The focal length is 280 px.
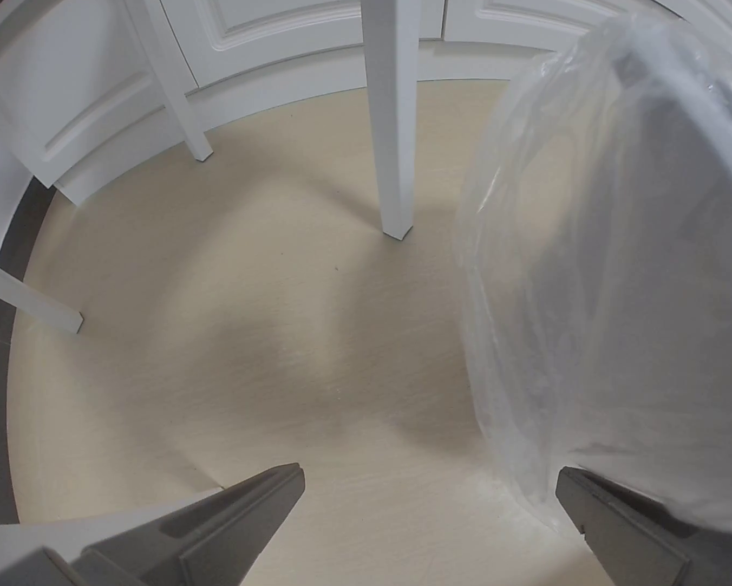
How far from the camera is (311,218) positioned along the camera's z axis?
339 millimetres

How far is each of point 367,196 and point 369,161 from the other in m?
0.07

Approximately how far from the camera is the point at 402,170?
0.22 meters

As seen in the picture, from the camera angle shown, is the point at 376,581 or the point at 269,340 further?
the point at 269,340

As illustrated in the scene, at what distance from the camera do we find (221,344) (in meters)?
0.29

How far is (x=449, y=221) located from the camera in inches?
12.35

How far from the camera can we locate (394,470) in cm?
21.1

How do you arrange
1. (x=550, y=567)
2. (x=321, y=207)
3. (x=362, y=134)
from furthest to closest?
(x=362, y=134) > (x=321, y=207) > (x=550, y=567)

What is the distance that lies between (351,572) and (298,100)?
2.188 ft

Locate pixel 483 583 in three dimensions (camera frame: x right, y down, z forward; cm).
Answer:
(9.0, 25.3, 15.1)

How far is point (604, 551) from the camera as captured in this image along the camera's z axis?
38 mm

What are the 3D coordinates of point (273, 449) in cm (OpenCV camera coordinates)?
(-9.1, 13.9, 23.4)

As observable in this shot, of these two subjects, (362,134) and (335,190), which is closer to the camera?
(335,190)

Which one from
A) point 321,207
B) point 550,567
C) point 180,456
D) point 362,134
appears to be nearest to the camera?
point 550,567

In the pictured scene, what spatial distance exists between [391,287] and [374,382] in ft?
0.31

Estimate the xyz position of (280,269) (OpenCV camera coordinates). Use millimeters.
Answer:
(-94, -27, 314)

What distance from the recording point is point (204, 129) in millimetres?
473

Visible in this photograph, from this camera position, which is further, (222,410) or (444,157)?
(444,157)

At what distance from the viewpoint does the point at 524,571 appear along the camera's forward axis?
0.15 m

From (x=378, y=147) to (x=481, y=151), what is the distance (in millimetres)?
224

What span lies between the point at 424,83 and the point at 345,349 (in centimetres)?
50.4

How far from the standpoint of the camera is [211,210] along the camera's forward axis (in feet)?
1.23

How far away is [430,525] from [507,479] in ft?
0.26
